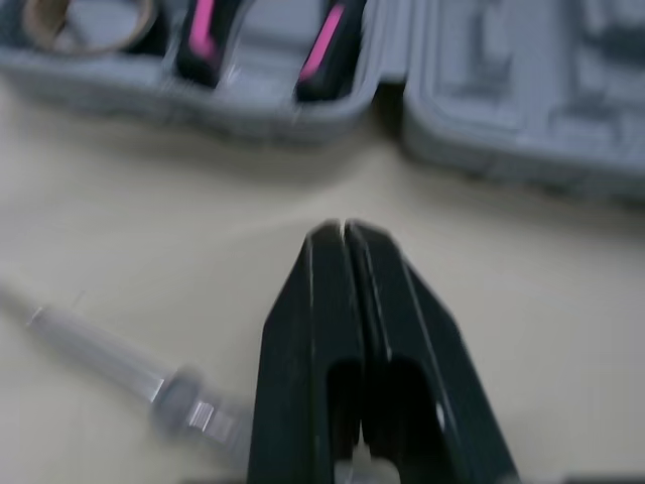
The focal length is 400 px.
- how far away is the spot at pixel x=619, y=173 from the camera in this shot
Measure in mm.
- Approx. 113 millimetres
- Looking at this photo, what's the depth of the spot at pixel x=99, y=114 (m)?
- Approx. 0.130 metres
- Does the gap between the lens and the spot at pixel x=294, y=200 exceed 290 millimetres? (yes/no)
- No
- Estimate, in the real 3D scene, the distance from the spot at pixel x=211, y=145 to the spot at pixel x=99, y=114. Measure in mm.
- Approx. 39 millimetres
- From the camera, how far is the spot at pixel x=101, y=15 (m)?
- Approx. 0.135 metres
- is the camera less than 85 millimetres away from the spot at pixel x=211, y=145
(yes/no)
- No
